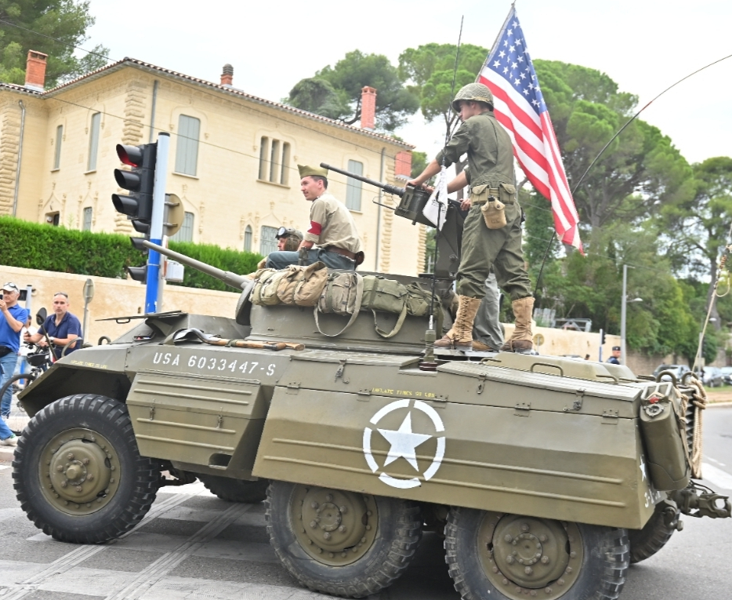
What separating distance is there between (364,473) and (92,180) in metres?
30.4

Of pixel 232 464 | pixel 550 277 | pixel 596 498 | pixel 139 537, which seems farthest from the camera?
pixel 550 277

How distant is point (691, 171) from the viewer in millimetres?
57340

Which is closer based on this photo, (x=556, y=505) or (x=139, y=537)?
(x=556, y=505)

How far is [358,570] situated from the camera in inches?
214

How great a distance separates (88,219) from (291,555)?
3005 centimetres

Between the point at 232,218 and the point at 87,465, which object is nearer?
the point at 87,465

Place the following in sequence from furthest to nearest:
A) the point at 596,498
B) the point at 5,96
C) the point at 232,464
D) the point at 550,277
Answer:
the point at 550,277
the point at 5,96
the point at 232,464
the point at 596,498

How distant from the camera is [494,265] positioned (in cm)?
632

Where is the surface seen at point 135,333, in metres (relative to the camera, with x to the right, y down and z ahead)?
(-1.71, 0.25, 6.82)

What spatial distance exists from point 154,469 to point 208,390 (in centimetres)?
80

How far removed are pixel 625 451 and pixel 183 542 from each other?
3502 mm

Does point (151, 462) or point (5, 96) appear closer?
point (151, 462)

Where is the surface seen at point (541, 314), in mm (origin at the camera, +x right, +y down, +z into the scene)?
(8795, 739, 45636)

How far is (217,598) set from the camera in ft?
17.7

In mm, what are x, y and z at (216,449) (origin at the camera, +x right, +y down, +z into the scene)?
(-952, 948, 5860)

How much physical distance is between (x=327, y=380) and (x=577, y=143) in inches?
1591

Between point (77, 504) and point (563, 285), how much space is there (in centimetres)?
4570

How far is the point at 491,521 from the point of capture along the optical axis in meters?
5.16

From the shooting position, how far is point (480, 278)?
6.04m

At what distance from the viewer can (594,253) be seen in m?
50.6

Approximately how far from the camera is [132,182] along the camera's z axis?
968 cm

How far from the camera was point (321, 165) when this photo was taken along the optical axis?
653 cm
